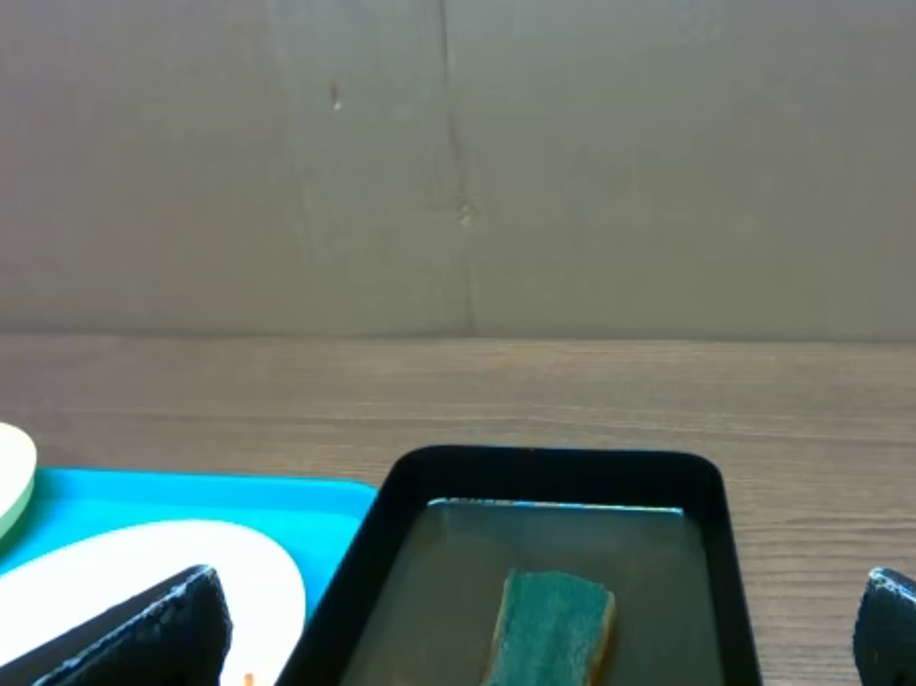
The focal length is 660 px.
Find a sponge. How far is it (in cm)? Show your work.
Position in the image: (548, 646)
Endpoints: (496, 645), (595, 673)
Size in the image = √((595 − 496)² + (673 − 645)²) = 103 px
Physical size ≈ 4.4 cm
Depth = focal length × physical size / size in the image = 660 × 4.4 / 103 = 28.2 cm
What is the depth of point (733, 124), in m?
0.538
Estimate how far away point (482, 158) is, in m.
0.576
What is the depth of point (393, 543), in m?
0.366
